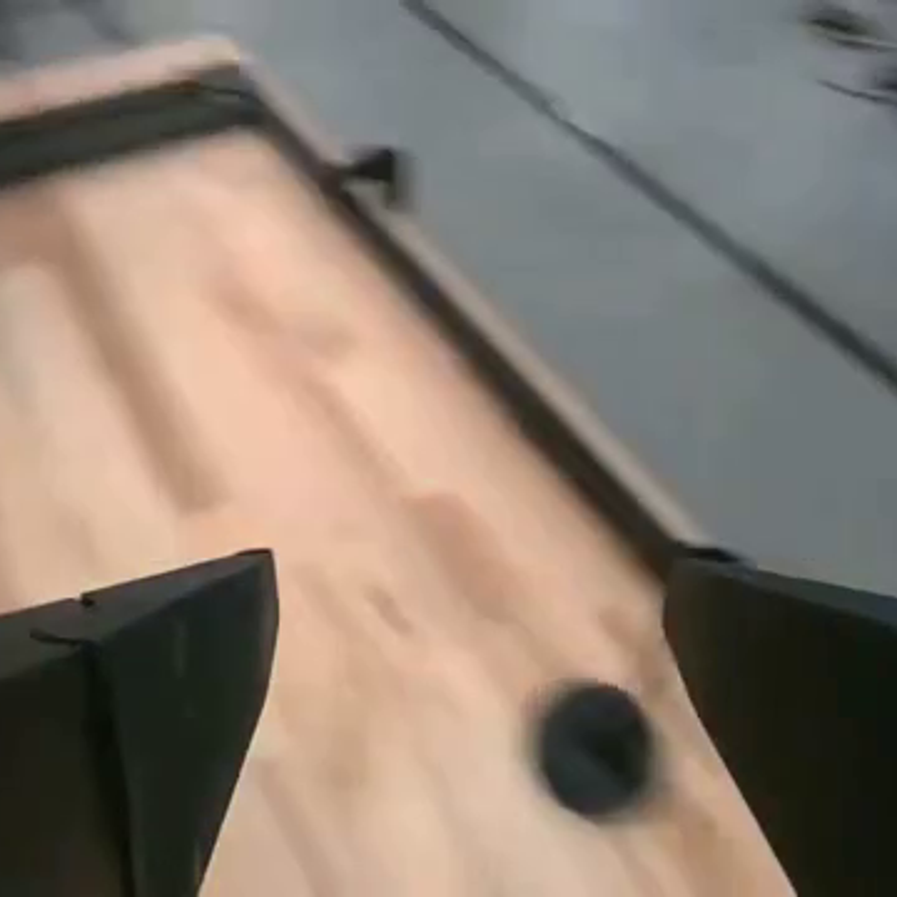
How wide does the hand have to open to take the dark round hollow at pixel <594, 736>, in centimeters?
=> 5.9 cm
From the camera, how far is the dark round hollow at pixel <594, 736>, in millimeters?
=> 399 mm
